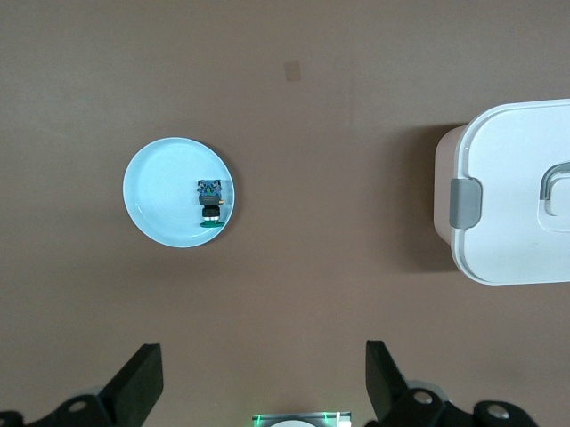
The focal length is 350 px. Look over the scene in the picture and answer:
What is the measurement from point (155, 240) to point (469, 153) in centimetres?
49.2

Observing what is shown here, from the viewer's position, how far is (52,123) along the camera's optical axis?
22.22 inches

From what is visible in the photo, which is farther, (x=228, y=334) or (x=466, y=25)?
(x=228, y=334)

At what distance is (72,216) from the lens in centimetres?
59.8

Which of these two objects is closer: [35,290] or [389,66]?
[389,66]

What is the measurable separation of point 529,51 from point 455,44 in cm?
11.7

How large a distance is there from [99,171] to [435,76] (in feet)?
1.884

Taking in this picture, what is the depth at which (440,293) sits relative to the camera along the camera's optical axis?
62.6 centimetres

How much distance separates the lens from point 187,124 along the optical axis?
56.4 centimetres

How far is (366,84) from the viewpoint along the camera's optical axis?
549 millimetres

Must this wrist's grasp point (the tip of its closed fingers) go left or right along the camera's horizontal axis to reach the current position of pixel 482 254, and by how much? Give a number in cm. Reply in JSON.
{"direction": "right", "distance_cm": 26.5}

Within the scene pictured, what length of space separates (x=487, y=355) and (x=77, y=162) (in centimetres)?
82.2

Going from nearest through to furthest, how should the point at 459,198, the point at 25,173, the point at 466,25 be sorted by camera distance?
the point at 459,198 < the point at 466,25 < the point at 25,173

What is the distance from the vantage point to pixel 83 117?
0.562m

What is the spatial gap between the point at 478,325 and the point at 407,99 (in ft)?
1.424

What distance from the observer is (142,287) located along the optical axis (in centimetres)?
62.7

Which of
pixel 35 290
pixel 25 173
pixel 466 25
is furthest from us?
pixel 35 290

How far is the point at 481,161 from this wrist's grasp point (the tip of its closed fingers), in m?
0.382

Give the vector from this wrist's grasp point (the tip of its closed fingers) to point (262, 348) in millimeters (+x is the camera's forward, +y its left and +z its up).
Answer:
(488, 38, -186)

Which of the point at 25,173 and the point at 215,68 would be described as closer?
the point at 215,68

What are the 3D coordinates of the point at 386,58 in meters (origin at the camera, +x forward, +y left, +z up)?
(0.541, -0.155, 0.251)

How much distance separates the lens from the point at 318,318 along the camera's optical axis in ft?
2.096

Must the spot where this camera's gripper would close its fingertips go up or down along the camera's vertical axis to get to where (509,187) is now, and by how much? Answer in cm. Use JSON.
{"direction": "up", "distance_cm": 10.0}

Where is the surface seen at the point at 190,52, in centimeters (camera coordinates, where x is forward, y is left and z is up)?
(54.0, 15.4, 26.0)

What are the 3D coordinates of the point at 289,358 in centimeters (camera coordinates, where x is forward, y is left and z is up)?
(65.8, -0.2, -27.1)

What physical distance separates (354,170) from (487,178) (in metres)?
0.208

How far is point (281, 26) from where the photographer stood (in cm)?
53.1
